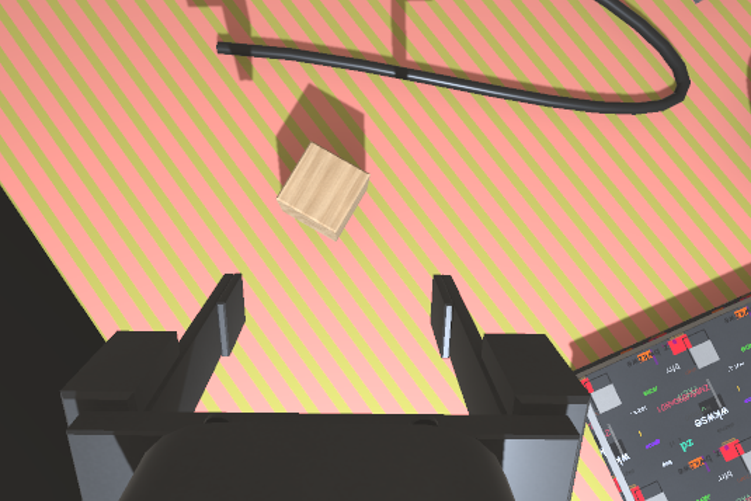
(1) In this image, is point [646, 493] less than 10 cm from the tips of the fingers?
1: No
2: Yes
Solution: 1
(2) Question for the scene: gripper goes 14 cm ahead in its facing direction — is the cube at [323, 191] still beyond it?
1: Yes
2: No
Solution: 2
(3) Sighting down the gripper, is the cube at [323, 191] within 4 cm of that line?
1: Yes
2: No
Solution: 1
